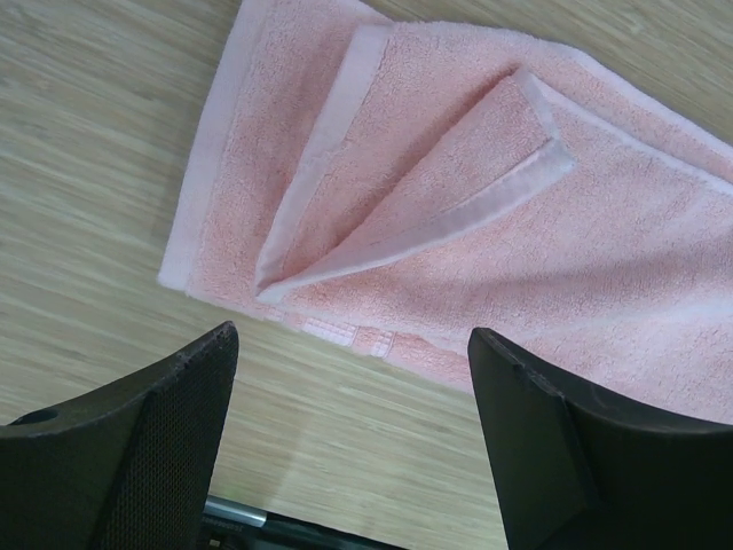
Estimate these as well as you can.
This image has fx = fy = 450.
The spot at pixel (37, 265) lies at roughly 25.4 cm from the camera.
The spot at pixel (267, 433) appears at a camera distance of 30.5 cm.
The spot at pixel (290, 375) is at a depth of 29.0 cm.
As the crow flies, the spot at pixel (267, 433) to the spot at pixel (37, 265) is 17.3 cm.
